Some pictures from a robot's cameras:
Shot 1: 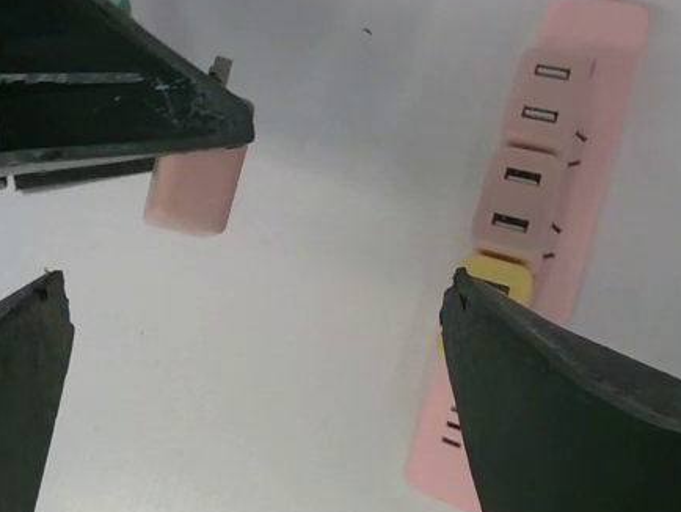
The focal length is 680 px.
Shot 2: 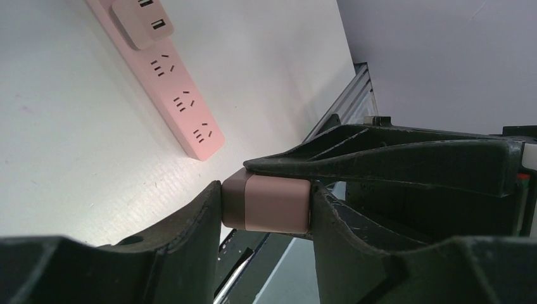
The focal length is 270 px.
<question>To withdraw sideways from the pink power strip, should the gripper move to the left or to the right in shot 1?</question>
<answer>left</answer>
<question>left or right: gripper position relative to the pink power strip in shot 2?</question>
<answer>right</answer>
